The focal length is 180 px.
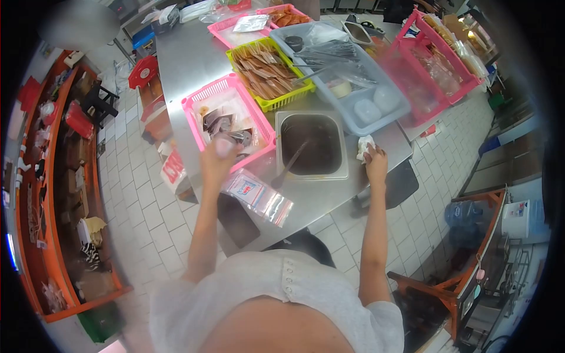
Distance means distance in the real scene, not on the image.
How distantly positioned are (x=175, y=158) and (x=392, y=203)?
3.612 ft

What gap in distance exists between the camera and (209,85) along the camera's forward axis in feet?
1.582

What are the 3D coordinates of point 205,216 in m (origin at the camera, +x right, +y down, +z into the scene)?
(-0.151, 0.070, 0.348)

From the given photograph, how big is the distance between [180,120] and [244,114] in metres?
0.216

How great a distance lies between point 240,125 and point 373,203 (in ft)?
1.404

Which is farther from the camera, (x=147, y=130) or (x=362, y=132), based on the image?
(x=147, y=130)

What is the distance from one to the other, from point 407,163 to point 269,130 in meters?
0.849

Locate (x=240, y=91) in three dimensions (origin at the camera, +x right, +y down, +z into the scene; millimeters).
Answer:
(-120, -282, 502)

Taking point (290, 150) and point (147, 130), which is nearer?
point (290, 150)

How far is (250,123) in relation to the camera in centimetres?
51.2

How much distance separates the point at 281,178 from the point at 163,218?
1.236 m

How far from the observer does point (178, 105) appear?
51.3cm

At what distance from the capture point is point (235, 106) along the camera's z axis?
520 mm

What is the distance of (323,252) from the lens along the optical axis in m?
0.558

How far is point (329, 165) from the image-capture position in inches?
17.83

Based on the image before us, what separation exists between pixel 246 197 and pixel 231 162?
0.406 ft

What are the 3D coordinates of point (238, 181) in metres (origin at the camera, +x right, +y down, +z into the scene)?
(-0.107, -0.003, 0.462)

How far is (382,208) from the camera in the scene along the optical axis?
1.328 feet

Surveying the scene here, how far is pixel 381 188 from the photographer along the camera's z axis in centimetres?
42.0

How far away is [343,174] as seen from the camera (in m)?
0.388
